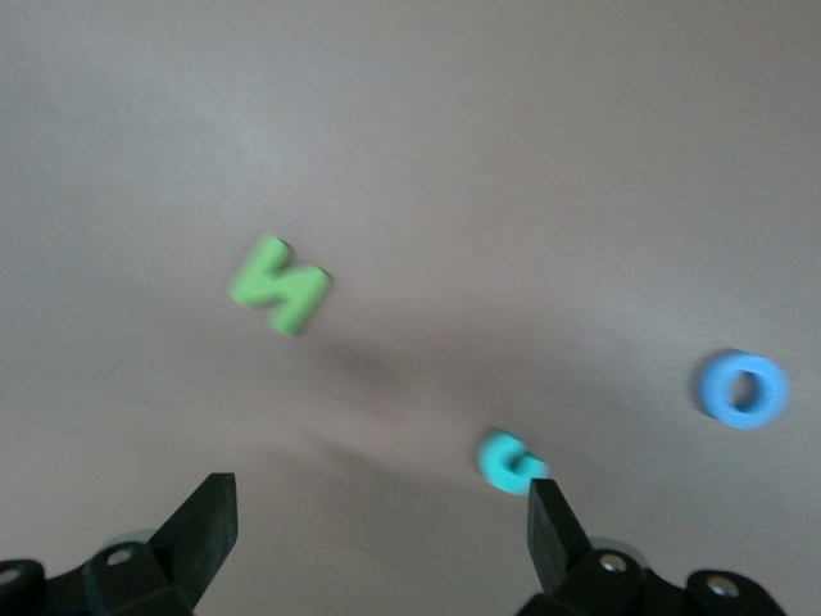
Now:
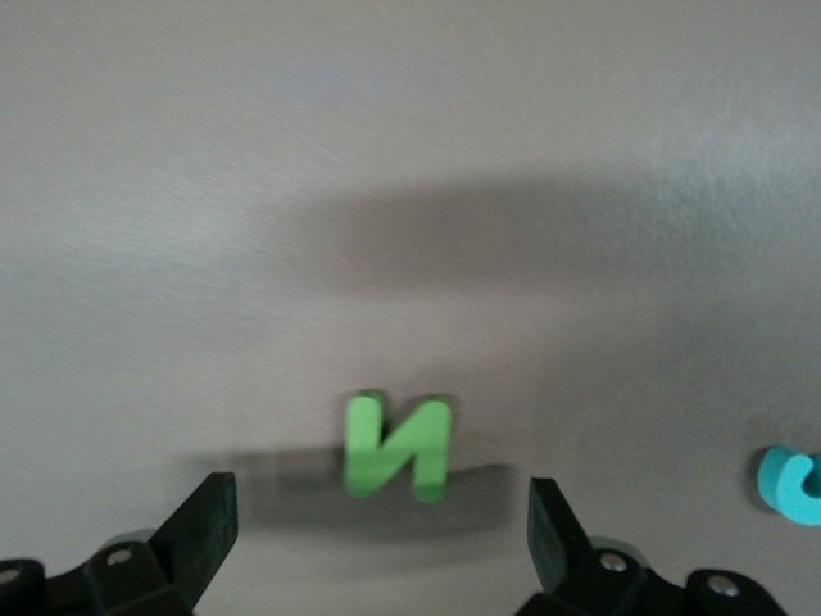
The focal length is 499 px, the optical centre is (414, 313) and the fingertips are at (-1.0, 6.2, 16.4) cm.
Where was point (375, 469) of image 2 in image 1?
[254, 288]
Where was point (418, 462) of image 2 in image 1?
[289, 305]
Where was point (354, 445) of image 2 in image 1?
[250, 264]
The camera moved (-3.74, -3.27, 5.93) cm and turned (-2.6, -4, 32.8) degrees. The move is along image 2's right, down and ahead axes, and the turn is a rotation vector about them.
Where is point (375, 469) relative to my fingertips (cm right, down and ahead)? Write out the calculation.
Same point in image 1: (254, 288)
Lens distortion: small
Corrected for the turn = (254, 288) rotated by (2.6, 4, -32.8) degrees = (295, 347)
Disparity in y = 347 − 469 = -122 px
Pixels from centre = 347 − 313 = 34 px
Depth = (focal length × move down − pixels from centre × move ahead) / disparity = (499 × (-3.27) − 34 × 5.93) / (-122) = (-1631.73 − 201.62) / (-122) = -1833.35 / (-122) = 15.0 cm
Right of the camera = (x − centre x) × depth / focal length = (375 − 414) × 15.0 / 499 = -1.2 cm
Down from the camera = (y − centre y) × depth / focal length = (469 − 313) × 15.0 / 499 = 4.7 cm
Offset = (right, down, depth) − fingertips = (-1.2, 4.7, 15.0) − (-1.0, 6.2, 16.4) = (-0.2, -1.5, -1.4) cm
If I closed now, would that point be between the fingertips? maybe
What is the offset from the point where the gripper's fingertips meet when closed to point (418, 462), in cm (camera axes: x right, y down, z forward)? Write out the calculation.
Same point in image 1: (289, 305)
Lens distortion: small
Corrected for the turn = (289, 305) rotated by (2.6, 4, -32.8) degrees = (333, 342)
Disparity in y = 342 − 462 = -120 px
Pixels from centre = 342 − 313 = 29 px
Depth = (focal length × move down − pixels from centre × move ahead) / disparity = (499 × (-3.27) − 29 × 5.93) / (-120) = (-1631.73 − 171.97) / (-120) = -1803.7 / (-120) = 15.0 cm
Right of the camera = (x − centre x) × depth / focal length = (418 − 414) × 15.0 / 499 = 0.1 cm
Down from the camera = (y − centre y) × depth / focal length = (462 − 313) × 15.0 / 499 = 4.5 cm
Offset = (right, down, depth) − fingertips = (0.1, 4.5, 15.0) − (-1.0, 6.2, 16.4) = (1.1, -1.7, -1.4) cm
If I closed now, would that point be between the fingertips? no
